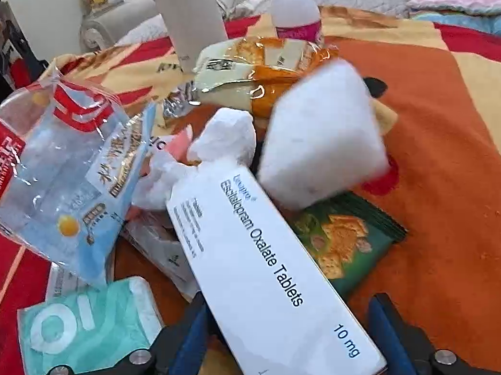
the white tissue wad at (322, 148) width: 5.9 centimetres
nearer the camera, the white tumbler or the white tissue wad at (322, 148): the white tissue wad
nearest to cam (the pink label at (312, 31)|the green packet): the green packet
